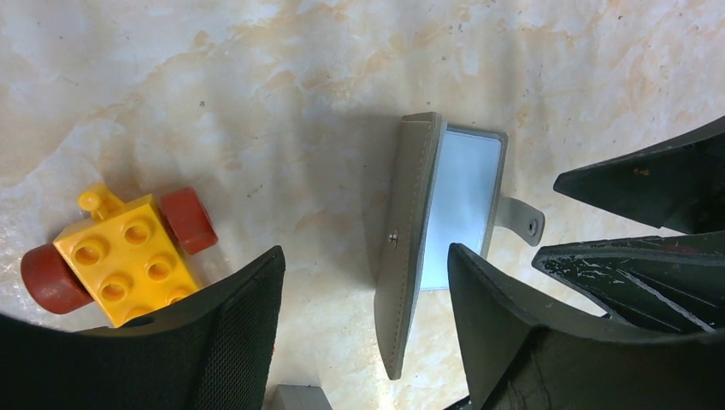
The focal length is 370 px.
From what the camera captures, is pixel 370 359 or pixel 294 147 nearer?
pixel 294 147

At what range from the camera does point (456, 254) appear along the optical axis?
0.14 meters

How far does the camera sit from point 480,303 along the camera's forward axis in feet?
0.35

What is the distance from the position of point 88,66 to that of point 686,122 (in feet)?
1.47

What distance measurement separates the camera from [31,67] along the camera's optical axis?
13.1 centimetres

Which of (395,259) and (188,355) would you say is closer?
(188,355)

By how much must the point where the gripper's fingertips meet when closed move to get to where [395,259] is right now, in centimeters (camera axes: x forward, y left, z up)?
(3.9, -1.4, -0.8)

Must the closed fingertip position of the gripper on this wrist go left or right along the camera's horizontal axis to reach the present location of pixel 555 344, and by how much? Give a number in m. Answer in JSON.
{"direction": "right", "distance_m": 0.033}

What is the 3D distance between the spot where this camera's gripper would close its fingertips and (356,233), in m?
0.06

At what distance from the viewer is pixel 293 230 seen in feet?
0.62

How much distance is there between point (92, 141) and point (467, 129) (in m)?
0.19

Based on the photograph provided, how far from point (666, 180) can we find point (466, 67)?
124 millimetres

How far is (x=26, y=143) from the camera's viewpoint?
0.14 m

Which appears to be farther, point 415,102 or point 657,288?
point 415,102

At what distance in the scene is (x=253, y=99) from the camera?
0.17 m

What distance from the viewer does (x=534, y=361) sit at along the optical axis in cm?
7.4

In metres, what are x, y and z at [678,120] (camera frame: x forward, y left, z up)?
(0.330, -0.280, 0.076)

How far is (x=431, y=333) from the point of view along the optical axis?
255mm

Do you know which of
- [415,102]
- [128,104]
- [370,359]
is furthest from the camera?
[370,359]

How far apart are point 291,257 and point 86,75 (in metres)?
0.12

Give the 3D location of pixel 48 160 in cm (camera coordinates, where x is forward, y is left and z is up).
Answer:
(13.9, 12.2, 1.7)

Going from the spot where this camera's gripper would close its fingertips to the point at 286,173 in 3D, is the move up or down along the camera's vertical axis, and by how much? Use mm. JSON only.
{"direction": "up", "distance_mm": 35}

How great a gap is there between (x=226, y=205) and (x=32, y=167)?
0.232ft

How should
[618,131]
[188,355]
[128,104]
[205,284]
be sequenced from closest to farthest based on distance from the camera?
1. [188,355]
2. [128,104]
3. [205,284]
4. [618,131]

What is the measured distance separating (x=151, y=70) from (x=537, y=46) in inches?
8.62

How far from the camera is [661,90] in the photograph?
307mm

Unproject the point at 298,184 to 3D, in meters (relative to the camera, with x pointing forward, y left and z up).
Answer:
(0.186, 0.035, 0.011)
